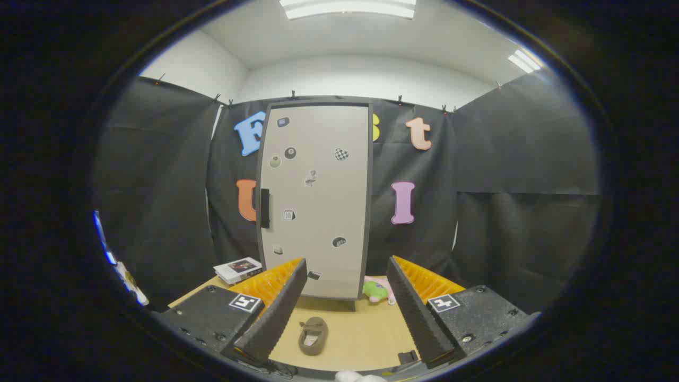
(1) Camera-to-spot at (x=401, y=191) range? Roughly is fine.
Solution: Depth: 116 centimeters.
(2) What depth would a depth sensor at the camera report for the spot at (x=261, y=157)? Roughly is fine.
Solution: About 56 centimeters.
(3) So how much further back is the spot at (x=443, y=272) than the spot at (x=267, y=243), then? Roughly is fine.
Solution: About 56 centimeters.
(4) Let me know the depth of the spot at (x=478, y=147). Roughly is fine.
Solution: 87 centimeters.
(5) Compute the depth of the spot at (x=446, y=170) in camera coordinates. Roughly is fine.
Solution: Close to 115 centimeters.
(6) The spot at (x=328, y=303) is how far from the camera? Roughly is fine.
Solution: I'd say 66 centimeters.
